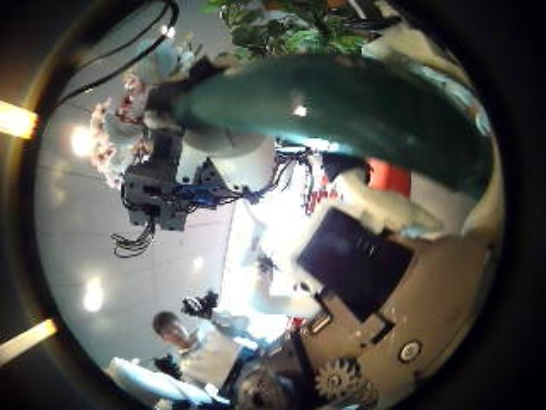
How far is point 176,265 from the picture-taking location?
1.821m

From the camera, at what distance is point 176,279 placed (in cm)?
180.2

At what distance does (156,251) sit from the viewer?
1.438 metres

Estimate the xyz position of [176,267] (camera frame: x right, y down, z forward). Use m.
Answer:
(-1.638, 1.161, 1.819)

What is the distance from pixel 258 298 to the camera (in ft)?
1.065

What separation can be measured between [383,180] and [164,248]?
2.712 meters

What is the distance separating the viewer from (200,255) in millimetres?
2426

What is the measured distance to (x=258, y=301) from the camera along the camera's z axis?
319 millimetres

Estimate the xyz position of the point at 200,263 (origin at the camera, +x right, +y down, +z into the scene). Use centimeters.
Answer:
(-148.6, 134.7, 243.3)

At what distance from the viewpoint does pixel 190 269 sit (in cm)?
214.0

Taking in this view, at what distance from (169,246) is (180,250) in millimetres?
250

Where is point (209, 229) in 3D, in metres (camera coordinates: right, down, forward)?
(-1.303, 0.605, 2.622)

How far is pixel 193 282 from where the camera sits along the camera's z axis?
2.227m

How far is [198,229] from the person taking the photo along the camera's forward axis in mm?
2323

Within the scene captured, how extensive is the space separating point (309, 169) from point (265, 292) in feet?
1.194
